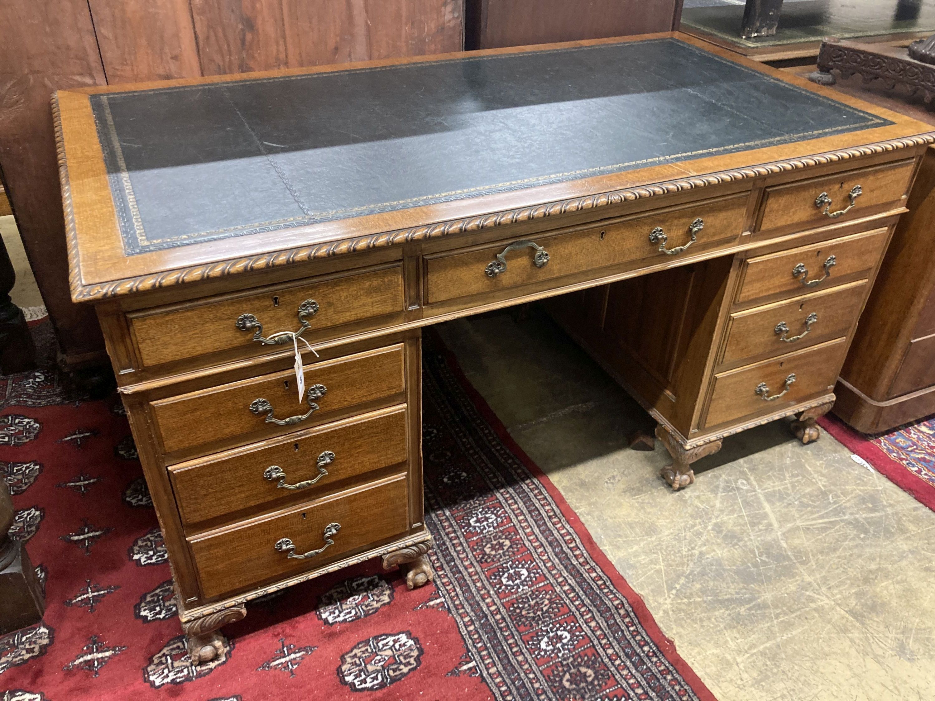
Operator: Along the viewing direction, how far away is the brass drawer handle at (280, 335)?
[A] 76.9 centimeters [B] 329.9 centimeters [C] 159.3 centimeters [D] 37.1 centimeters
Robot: C
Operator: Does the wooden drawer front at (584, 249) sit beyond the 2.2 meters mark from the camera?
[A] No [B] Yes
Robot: A
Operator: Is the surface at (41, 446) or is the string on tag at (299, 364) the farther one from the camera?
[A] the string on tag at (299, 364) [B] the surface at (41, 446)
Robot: B
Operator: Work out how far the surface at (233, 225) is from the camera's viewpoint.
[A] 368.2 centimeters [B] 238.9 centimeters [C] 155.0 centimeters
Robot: C
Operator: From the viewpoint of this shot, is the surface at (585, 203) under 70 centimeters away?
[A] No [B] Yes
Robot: A
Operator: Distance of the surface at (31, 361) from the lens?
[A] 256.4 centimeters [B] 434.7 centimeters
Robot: A
